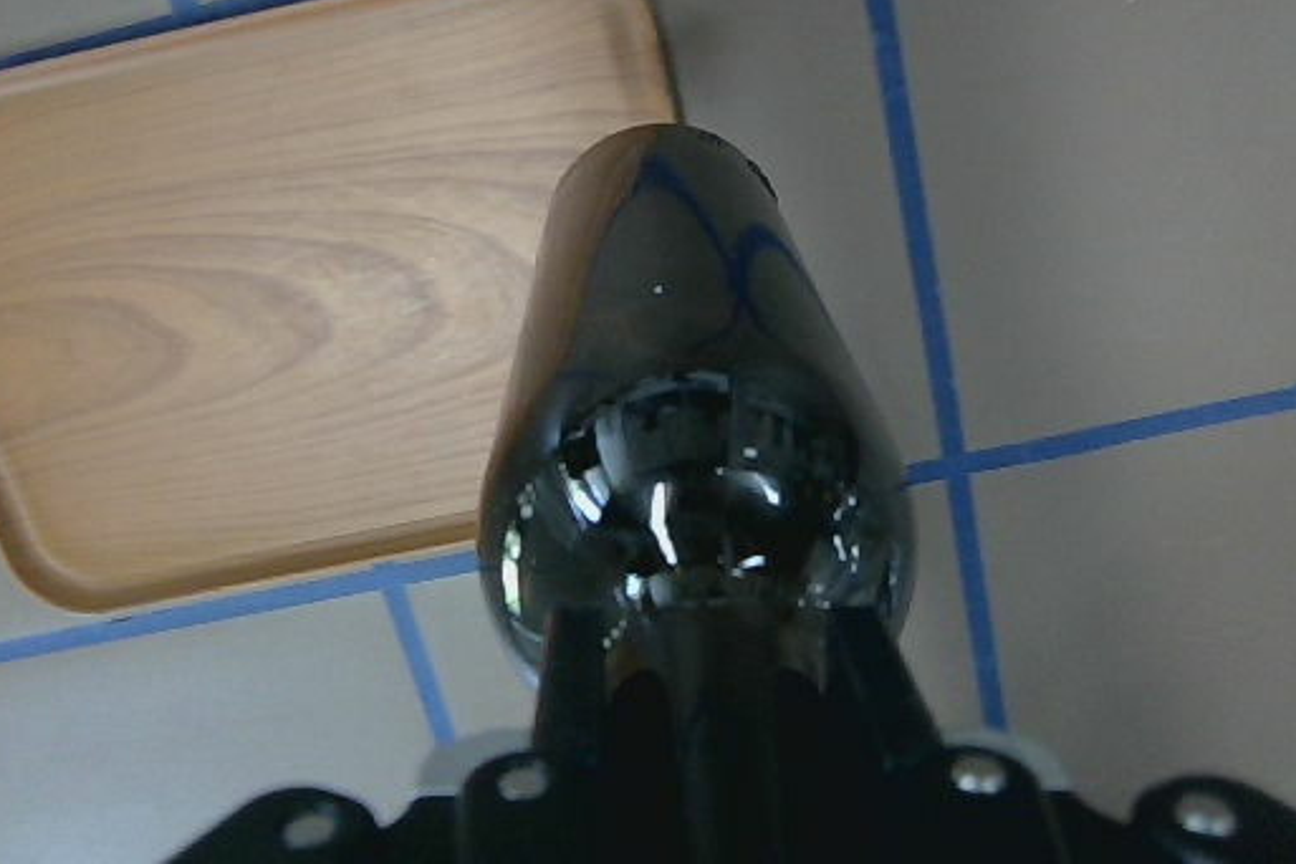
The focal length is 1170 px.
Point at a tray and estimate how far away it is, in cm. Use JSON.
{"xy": [203, 271], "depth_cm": 45.4}
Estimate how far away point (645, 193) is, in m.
0.279
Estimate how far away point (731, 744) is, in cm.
13.4
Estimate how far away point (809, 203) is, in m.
0.446
